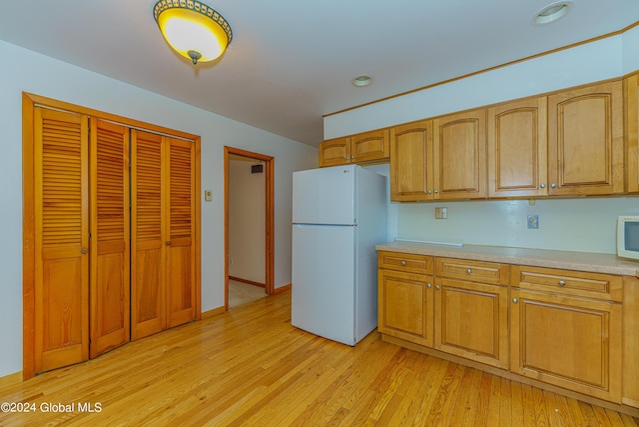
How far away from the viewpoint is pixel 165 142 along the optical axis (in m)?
2.74

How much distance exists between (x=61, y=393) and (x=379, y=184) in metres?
2.96

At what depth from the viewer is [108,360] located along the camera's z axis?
2.23 metres

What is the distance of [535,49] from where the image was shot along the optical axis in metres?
1.94

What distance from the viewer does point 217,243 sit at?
10.6 feet

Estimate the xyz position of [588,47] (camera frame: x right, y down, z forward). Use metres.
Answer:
(1.83, -1.13, 1.86)

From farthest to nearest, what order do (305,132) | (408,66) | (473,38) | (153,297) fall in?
(305,132), (153,297), (408,66), (473,38)

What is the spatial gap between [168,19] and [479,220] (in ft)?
8.88

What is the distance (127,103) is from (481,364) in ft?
12.0

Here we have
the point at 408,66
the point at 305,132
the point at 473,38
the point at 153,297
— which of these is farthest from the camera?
the point at 305,132

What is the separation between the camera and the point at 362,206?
8.41 ft

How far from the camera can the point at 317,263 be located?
2723mm

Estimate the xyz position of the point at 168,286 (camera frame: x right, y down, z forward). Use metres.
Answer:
(-1.53, 0.74, 2.78)

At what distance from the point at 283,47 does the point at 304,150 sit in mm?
2676

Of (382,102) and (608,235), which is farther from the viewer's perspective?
(382,102)

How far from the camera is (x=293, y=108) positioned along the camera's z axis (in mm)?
2998

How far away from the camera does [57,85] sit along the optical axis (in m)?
2.09

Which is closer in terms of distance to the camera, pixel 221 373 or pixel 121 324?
pixel 221 373

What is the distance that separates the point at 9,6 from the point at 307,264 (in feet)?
8.70

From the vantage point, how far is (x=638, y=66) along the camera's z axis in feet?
5.48

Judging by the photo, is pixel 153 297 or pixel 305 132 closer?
pixel 153 297

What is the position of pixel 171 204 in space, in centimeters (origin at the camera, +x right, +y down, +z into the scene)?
(-151, -9, 279)

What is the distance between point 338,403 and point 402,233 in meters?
1.72
